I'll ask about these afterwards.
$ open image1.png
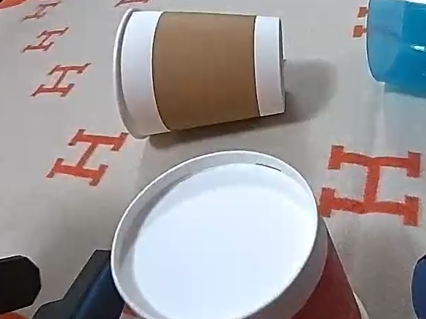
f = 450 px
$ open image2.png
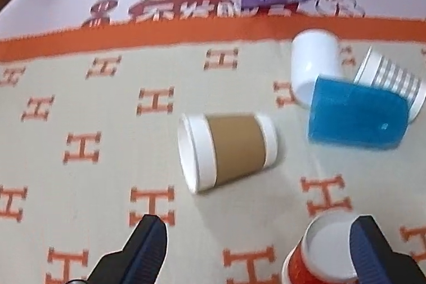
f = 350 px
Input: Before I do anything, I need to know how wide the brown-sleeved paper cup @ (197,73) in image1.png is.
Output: 88mm wide.
